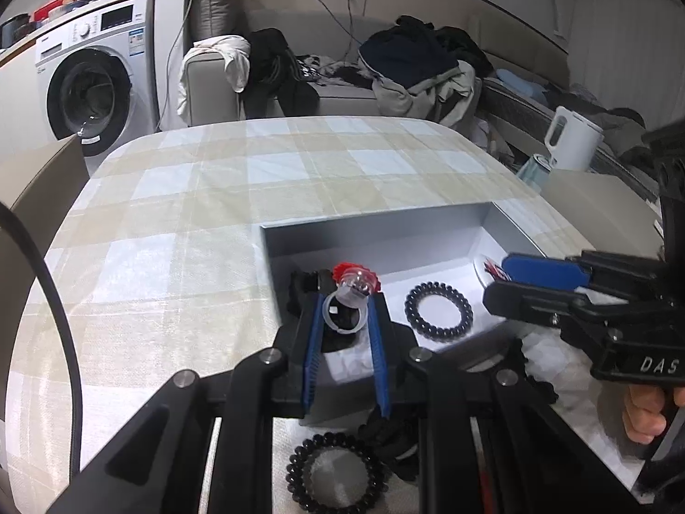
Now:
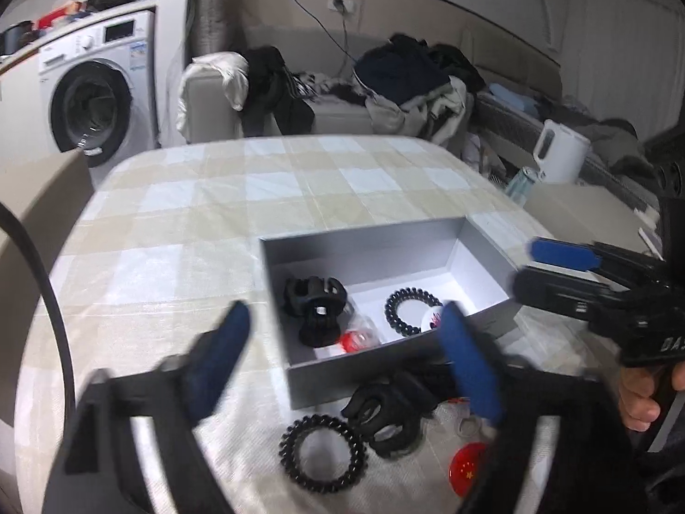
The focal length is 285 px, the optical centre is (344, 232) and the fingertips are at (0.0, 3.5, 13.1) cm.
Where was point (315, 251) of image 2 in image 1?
[324, 241]
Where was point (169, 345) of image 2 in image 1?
[160, 349]
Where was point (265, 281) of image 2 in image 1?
[268, 275]
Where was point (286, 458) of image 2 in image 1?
[295, 482]
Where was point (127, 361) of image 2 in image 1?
[115, 367]
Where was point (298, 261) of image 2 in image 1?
[305, 252]
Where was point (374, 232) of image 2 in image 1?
[389, 218]
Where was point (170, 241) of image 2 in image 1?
[163, 231]
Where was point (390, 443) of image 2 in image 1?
[414, 466]
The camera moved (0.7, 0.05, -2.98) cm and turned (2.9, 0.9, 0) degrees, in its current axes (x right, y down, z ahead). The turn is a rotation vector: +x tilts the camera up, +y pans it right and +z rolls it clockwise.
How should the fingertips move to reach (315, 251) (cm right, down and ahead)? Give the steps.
Match in image 1: (324, 241)
Lens distortion: small
With the camera's turn undone = (324, 241) rotated by (-2.9, -0.9, 0) degrees = (319, 255)
Shift in x = 319 − 315 = 4 px, too small to triangulate
Depth ≈ 20.9 cm
Right of the camera = (x − centre x) × depth / focal length = (315 − 344) × 20.9 / 285 = -2.1 cm
Down from the camera = (y − centre y) × depth / focal length = (251 − 232) × 20.9 / 285 = 1.4 cm
Offset = (right, down, depth) − fingertips = (-2.1, 1.4, 20.9) − (0.0, 3.5, 13.1) = (-2.1, -2.1, 7.8) cm
If I closed now, would that point be between the fingertips? no
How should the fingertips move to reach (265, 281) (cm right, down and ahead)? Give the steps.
Match in image 1: (268, 275)
Lens distortion: small
With the camera's turn undone = (268, 275) rotated by (-2.9, -0.9, 0) degrees = (262, 290)
Shift in y = 290 − 281 = 9 px, too small to triangulate
Depth ≈ 16.0 cm
Right of the camera ≈ -4.6 cm
Down from the camera ≈ 2.9 cm
Offset = (right, down, depth) − fingertips = (-4.6, 2.9, 16.0) − (0.0, 3.5, 13.1) = (-4.6, -0.6, 2.9) cm
If I closed now, would that point be between the fingertips? no
